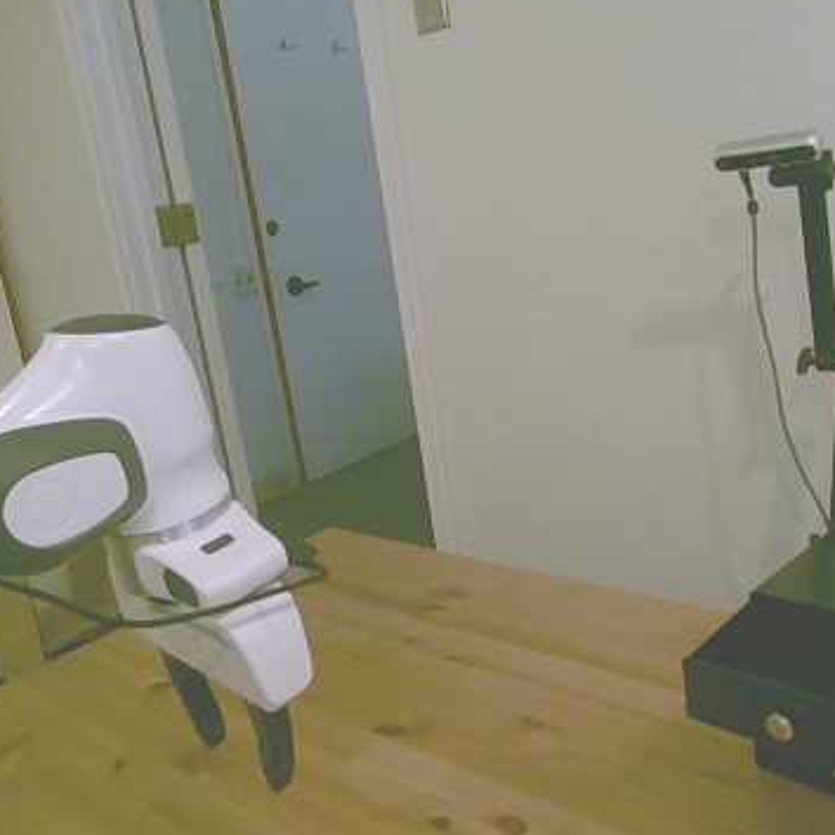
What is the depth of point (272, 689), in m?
0.586
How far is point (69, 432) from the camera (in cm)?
52.1
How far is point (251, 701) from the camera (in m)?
0.629
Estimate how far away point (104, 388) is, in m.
0.547
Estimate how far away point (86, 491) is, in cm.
52.5
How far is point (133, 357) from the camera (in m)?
0.555
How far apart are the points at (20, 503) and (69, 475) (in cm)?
2.9
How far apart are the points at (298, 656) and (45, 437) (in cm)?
20.6
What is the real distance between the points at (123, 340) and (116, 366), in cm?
1.6
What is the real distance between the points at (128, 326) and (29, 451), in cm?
9.6
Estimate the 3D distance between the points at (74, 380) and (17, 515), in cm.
8.4
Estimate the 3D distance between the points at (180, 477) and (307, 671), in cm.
14.9
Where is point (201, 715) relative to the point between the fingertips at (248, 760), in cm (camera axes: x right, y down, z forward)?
-3.9, -3.0, 1.2
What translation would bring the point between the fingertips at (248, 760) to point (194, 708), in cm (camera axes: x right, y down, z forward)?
-4.3, -3.7, 0.6
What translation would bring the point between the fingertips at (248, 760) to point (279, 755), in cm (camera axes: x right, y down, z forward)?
3.3, -2.0, -4.6
